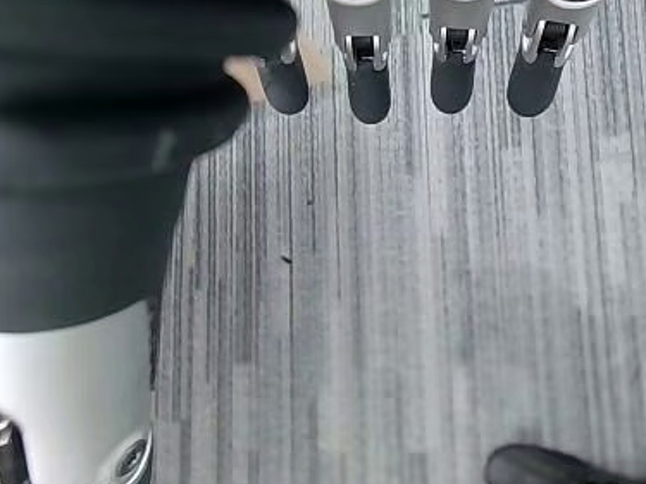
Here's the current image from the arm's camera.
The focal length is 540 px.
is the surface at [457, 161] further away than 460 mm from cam Yes.
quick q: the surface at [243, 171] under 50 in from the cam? Yes.
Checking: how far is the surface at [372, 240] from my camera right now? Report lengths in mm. About 648 mm.
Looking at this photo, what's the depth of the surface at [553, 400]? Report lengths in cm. About 57.4 cm.
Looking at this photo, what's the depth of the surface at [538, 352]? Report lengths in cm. About 58.4 cm.
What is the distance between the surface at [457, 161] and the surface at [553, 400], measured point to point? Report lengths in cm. About 28.3 cm.
